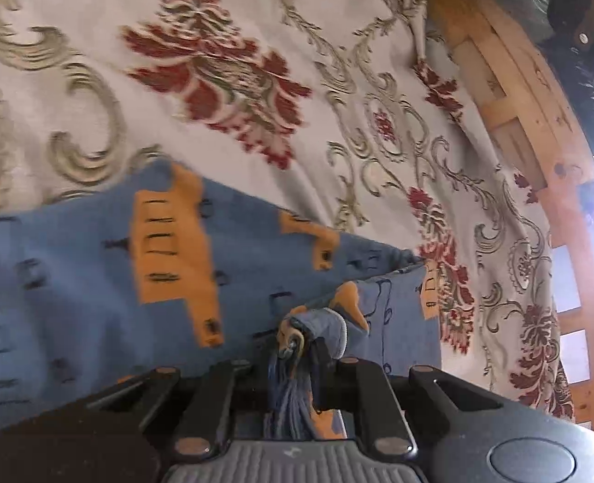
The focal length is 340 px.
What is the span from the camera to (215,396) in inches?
2.89

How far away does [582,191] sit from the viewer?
47.1 cm

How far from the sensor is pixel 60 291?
10.5 cm

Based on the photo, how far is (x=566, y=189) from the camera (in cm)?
48.9

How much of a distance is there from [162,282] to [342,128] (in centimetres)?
21.6

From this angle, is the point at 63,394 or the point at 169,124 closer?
the point at 63,394

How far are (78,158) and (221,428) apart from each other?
143mm

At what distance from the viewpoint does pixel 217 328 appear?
0.160m

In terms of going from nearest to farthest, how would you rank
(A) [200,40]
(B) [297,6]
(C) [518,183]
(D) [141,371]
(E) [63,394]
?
(E) [63,394]
(D) [141,371]
(A) [200,40]
(B) [297,6]
(C) [518,183]

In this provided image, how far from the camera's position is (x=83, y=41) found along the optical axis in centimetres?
14.6

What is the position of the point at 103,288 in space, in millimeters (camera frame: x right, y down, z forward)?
(-78, 18, 122)

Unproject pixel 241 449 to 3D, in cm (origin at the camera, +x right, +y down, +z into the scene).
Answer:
(-1.1, 4.1, 5.7)

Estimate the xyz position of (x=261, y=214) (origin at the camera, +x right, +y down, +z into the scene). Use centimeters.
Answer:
(-2.0, -1.5, 19.0)

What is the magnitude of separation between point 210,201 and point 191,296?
0.050 metres

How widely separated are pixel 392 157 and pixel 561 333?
1.871 feet

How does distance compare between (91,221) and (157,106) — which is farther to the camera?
(157,106)

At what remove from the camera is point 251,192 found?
20.5cm

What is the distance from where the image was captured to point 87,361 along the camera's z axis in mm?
106

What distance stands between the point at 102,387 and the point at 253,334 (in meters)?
0.083

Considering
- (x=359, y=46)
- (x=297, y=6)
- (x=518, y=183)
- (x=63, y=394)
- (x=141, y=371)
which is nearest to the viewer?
(x=63, y=394)

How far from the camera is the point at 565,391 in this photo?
45.9 cm

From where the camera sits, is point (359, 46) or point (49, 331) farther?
point (359, 46)

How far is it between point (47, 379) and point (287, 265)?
0.141m
